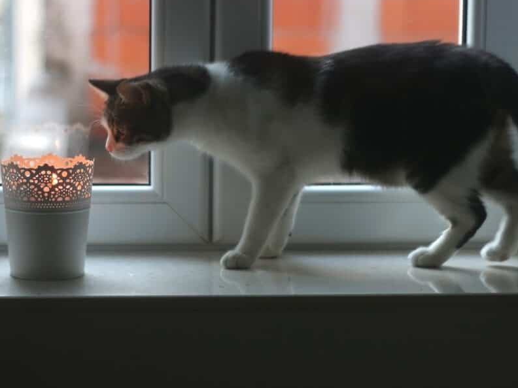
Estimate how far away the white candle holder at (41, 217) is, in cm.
239.9
